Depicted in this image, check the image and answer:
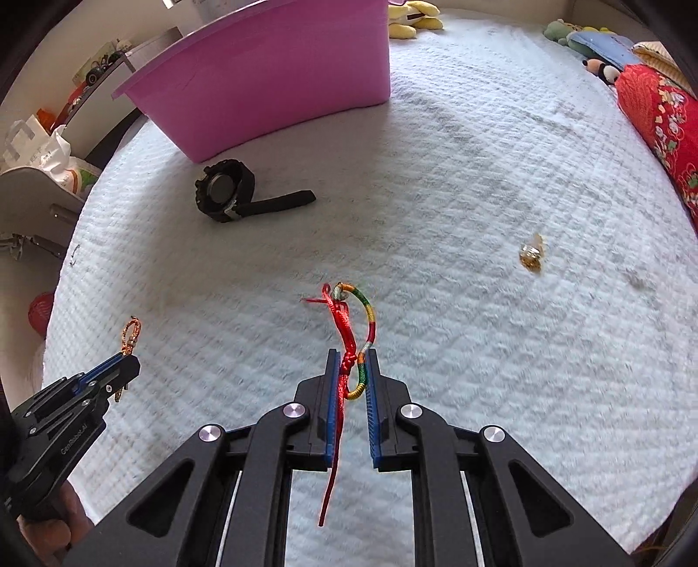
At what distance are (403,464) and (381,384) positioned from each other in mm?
32

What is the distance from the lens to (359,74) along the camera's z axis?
236mm

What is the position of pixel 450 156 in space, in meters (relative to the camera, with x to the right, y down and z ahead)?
(0.100, -0.142, 0.229)

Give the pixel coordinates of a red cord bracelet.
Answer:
(349,323)

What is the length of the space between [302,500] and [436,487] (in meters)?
0.156

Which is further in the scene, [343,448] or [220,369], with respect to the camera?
[220,369]

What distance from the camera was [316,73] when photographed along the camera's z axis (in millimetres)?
227

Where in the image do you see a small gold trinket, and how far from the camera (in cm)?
[531, 257], 17.7 cm

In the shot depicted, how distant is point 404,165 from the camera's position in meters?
0.232

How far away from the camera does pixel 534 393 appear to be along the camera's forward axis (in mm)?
146

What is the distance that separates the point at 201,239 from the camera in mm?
253

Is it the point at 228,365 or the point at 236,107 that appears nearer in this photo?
the point at 228,365

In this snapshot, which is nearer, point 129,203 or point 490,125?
point 490,125

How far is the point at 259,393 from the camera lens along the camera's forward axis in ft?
0.602

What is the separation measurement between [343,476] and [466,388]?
0.101m

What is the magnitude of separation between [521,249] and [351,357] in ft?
0.533

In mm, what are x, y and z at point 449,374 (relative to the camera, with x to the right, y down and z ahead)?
(65, 51, 164)

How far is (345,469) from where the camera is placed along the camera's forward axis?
0.506ft

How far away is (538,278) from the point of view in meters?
0.172
